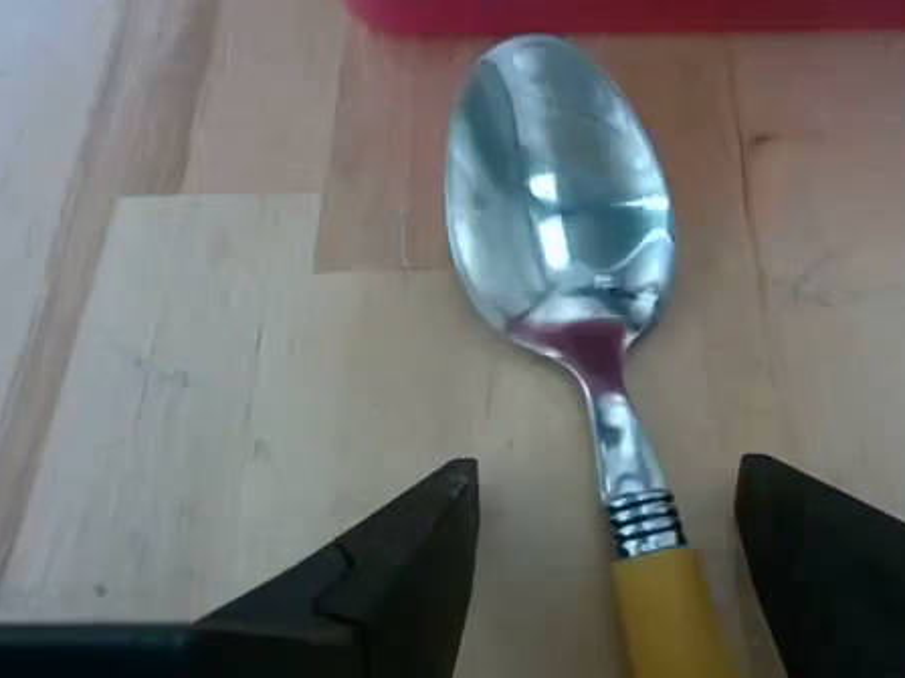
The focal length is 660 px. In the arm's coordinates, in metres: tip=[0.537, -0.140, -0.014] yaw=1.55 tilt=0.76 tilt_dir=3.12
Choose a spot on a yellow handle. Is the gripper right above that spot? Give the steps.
Yellow handle: pixel (667, 630)
Spot straight below the gripper: (611, 483)
Offset right in the image ≈ 0.006 m
Offset up in the image ≈ -0.023 m
Image right, in the arm's axes = (cos(yaw), sin(yaw)) = (cos(1.55), sin(1.55)) = (0.021, 1.000)
Image up, in the arm's axes = (-sin(yaw), cos(yaw)) = (-1.000, 0.021)
Move = offset right × image right + offset up × image up = 0.006 × (0.021, 1.000) + (-0.023) × (-1.000, 0.021) = (0.023, 0.006) m
Target = tip + move = (0.537, -0.140) + (0.023, 0.006) = (0.560, -0.134) m
Distance to move = √(0.023² + 0.006²) = 0.024 m
Lined up (within 0.02 m)? 0.024 ≥ 0.02, so no
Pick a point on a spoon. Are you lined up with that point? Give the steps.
Spoon: pixel (562, 192)
Spot straight below the gripper: (611, 483)
Offset right in the image ≈ -0.008 m
Offset up in the image ≈ 0.048 m
Image right, in the arm's axes = (cos(yaw), sin(yaw)) = (cos(1.55), sin(1.55)) = (0.021, 1.000)
Image up, in the arm's axes = (-sin(yaw), cos(yaw)) = (-1.000, 0.021)
Move = offset right × image right + offset up × image up = -0.008 × (0.021, 1.000) + 0.048 × (-1.000, 0.021) = (-0.048, -0.007) m
Target = tip + move = (0.537, -0.140) + (-0.048, -0.007) = (0.489, -0.147) m
Distance to move = √((-0.048)² + (-0.007)²) = 0.049 m
Lined up (within 0.02 m)? 0.049 ≥ 0.02, so no
